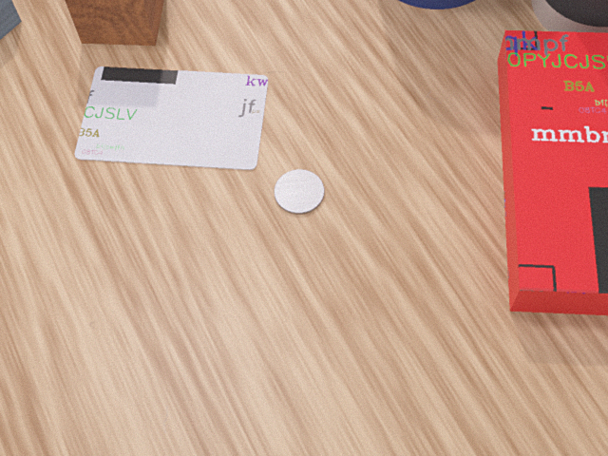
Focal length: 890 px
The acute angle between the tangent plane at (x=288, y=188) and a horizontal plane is 0 degrees.
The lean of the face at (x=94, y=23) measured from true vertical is 0 degrees.
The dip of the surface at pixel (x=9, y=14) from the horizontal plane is 90 degrees.
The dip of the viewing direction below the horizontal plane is 62 degrees.
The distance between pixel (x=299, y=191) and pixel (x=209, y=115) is 61 millimeters.
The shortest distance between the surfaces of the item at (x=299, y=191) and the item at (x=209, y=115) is 13 millimeters.
